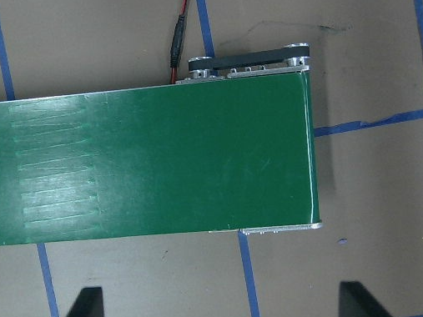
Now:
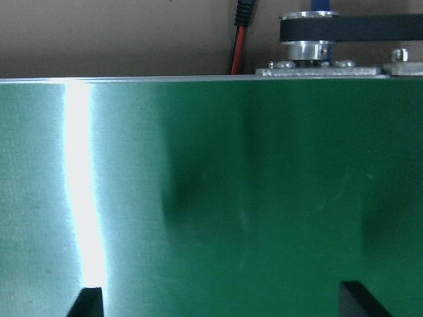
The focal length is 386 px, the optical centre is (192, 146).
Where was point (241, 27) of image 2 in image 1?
[173, 68]
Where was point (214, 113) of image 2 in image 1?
[160, 101]
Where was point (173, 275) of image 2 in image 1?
[148, 179]
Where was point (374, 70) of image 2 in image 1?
[222, 77]
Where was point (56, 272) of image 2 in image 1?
[92, 185]
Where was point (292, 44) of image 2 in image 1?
[193, 71]
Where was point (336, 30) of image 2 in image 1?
[212, 64]
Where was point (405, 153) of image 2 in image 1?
[240, 110]
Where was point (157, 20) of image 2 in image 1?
[132, 68]
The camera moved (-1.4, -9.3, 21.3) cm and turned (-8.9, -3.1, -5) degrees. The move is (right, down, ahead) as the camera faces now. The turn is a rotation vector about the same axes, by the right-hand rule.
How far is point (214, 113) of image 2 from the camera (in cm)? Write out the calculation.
Same point in image 1: (160, 101)
Lens distortion: small
Corrected for the turn = (160, 101) rotated by (8.9, 3.1, 5) degrees = (187, 37)
Parallax in y = 37 − 113 = -76 px
Pixels from centre = 37 − 146 = -109 px
Depth = (focal length × move down − pixels from centre × move ahead) / parallax = (386 × (-9.3) − (-109) × 21.3) / (-76) = (-3589.8 − (-2321.7)) / (-76) = -1268.1 / (-76) = 16.7 cm
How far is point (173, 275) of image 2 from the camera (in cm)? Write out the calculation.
Same point in image 1: (148, 179)
Lens distortion: small
Corrected for the turn = (148, 179) rotated by (8.9, 3.1, 5) degrees = (169, 116)
Parallax in y = 116 − 275 = -159 px
Pixels from centre = 116 − 146 = -30 px
Depth = (focal length × move down − pixels from centre × move ahead) / parallax = (386 × (-9.3) − (-30) × 21.3) / (-159) = (-3589.8 − (-639)) / (-159) = -2950.8 / (-159) = 18.6 cm
